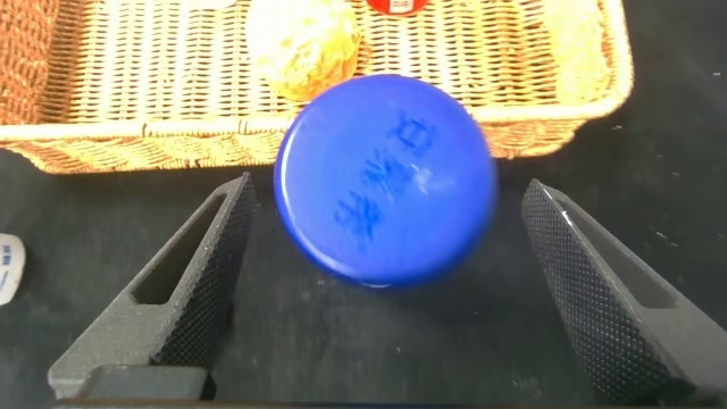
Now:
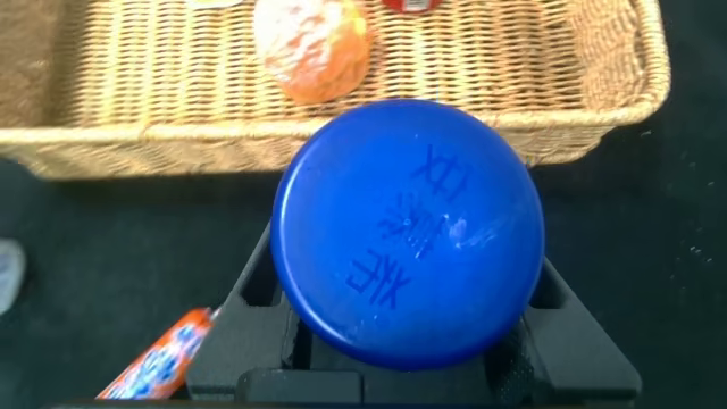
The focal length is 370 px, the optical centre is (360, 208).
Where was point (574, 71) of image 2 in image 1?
[550, 69]
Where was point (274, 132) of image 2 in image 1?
[266, 127]
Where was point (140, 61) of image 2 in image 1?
[136, 61]
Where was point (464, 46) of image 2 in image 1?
[446, 45]
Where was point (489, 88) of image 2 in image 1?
[470, 85]
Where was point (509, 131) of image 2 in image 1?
[485, 124]
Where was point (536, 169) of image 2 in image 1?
[514, 161]
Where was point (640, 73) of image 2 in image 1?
[606, 71]
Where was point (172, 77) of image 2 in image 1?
[167, 76]
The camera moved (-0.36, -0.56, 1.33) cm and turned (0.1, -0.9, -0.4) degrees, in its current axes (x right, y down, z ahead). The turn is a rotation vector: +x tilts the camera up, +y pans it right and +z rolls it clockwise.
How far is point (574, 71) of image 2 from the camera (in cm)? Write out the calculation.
Same point in image 1: (550, 69)
Lens distortion: small
Without the rotation = (550, 69) rotated by (-0.1, 0.9, 0.4) degrees = (558, 70)
Shift in x = 558 - 574 = -16 px
Pixels from centre = 558 - 360 = 198 px
Depth = (focal length * move right - pixels from centre * move ahead) / shift = (370 * (-0.36) - 198 * 1.33) / (-16) = (-133.2 - 263.34) / (-16) = -396.54 / (-16) = 24.8 cm
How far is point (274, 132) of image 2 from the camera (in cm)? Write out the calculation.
Same point in image 1: (266, 127)
Lens distortion: small
Without the rotation = (266, 127) rotated by (-0.1, 0.9, 0.4) degrees = (273, 127)
Shift in y = 127 - 132 = -5 px, too small to triangulate
Depth ≈ 18.8 cm
